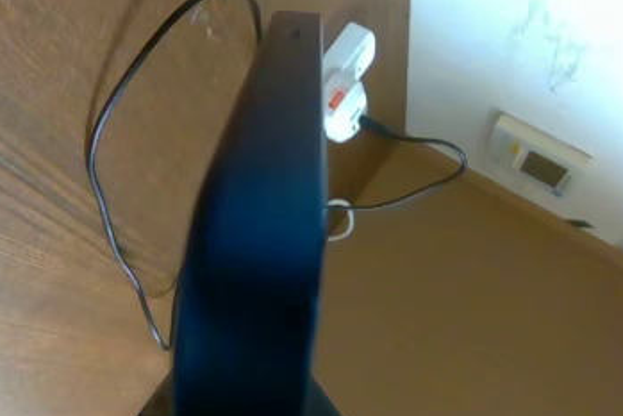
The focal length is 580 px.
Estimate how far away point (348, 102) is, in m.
0.53
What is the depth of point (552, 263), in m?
0.88
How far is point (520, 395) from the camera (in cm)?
81.8
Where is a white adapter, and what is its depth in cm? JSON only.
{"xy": [347, 58], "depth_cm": 54.6}
